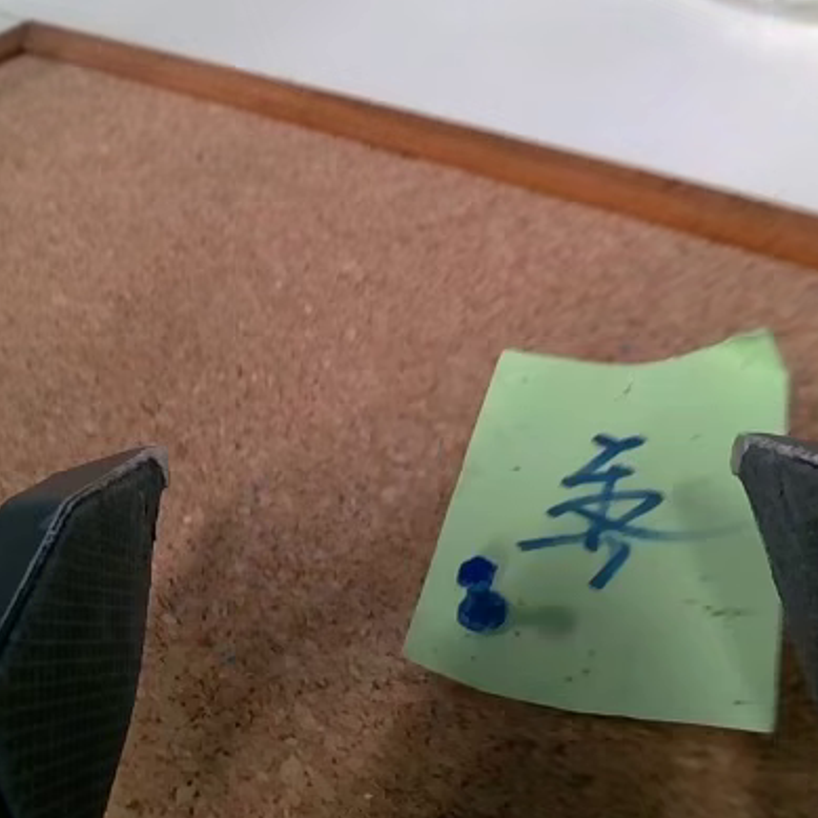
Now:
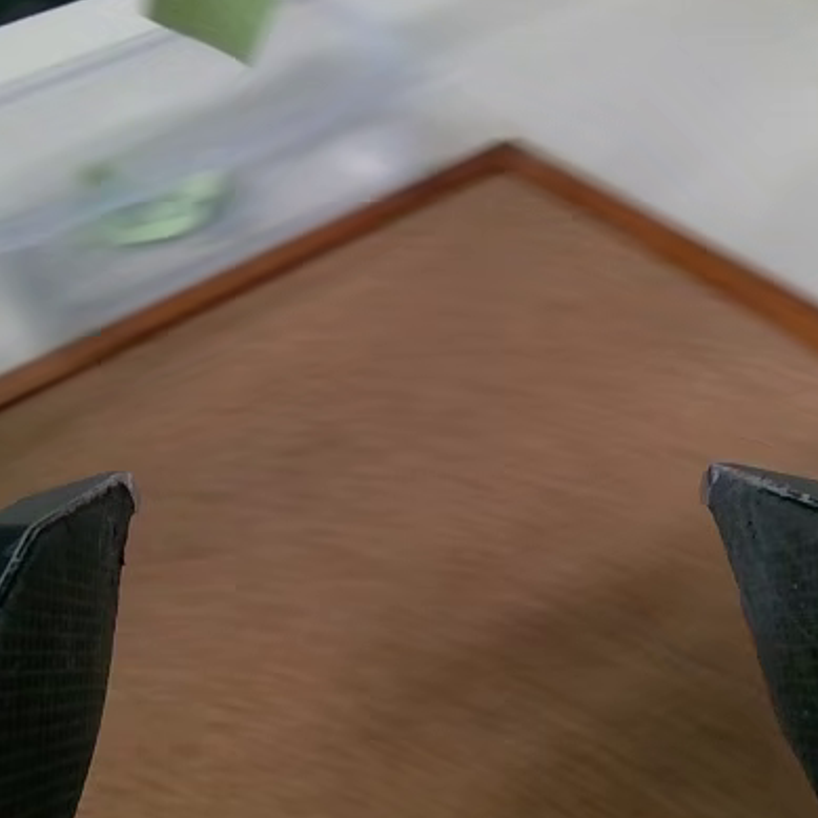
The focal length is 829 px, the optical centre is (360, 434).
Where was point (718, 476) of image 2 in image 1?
on the gripper
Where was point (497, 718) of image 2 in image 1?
out of view
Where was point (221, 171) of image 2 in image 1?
out of view
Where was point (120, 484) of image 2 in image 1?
on the gripper
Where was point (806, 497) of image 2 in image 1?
on the gripper
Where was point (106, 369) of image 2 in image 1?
out of view
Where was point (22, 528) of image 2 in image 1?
on the gripper
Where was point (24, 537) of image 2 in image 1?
on the gripper
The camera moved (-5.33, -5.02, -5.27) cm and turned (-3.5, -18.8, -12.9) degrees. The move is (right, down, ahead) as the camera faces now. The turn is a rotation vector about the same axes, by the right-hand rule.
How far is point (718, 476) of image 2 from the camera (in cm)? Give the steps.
Match in image 1: it moves with the camera, so can't triangulate
Estimated depth ≈ 10.2 cm
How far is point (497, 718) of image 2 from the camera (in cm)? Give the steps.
Match in image 1: out of view, so can't triangulate
Estimated depth ≈ 19.4 cm
